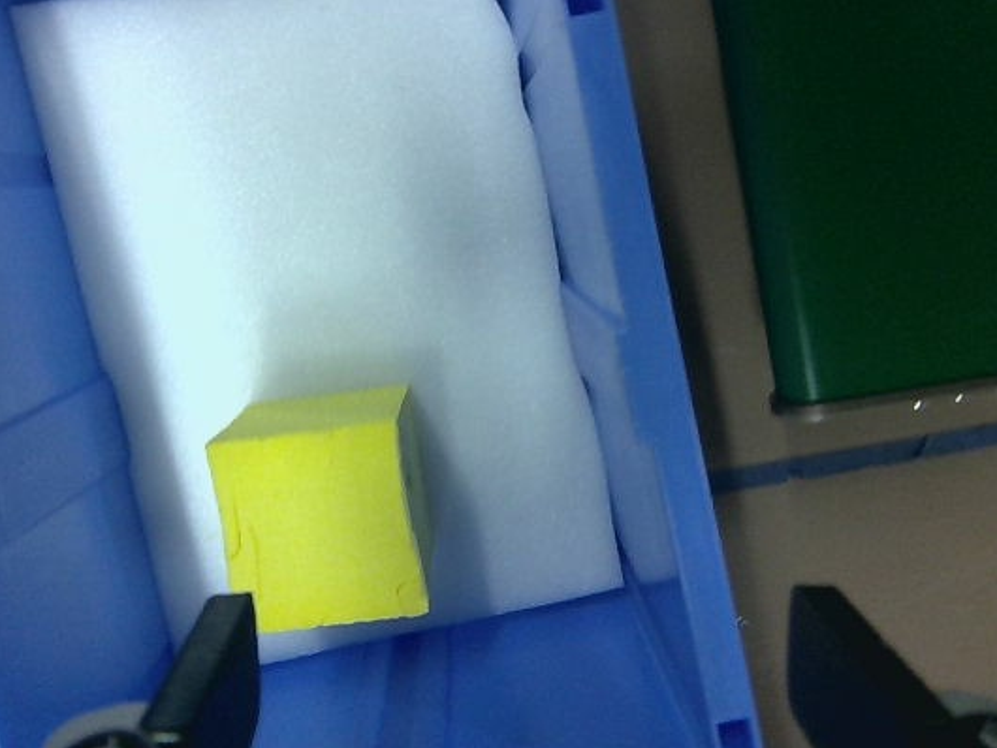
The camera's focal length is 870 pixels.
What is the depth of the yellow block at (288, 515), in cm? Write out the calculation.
Real span ≈ 5.7 cm
Edges: (222, 524), (410, 501)
Apparent span = √((410 − 222)² + (524 − 501)²) = 189 px
Depth = focal length × real span ÷ apparent span = 870 × 5.7 ÷ 189 = 26.2 cm
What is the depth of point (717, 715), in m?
0.218
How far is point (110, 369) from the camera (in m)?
0.319
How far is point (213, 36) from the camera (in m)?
0.307
